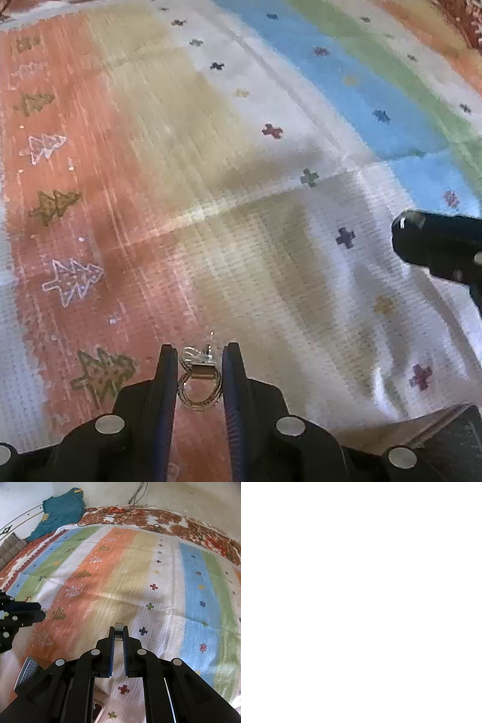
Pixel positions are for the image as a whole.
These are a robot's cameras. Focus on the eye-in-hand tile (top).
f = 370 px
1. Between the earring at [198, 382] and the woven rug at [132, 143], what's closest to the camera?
the earring
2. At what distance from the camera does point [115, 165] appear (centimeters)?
27.8 centimeters
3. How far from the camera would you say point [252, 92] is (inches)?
13.6 inches
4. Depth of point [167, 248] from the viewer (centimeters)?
24.7 centimeters
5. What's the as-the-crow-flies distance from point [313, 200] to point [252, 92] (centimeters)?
13.7 centimeters
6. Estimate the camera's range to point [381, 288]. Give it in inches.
10.0 inches
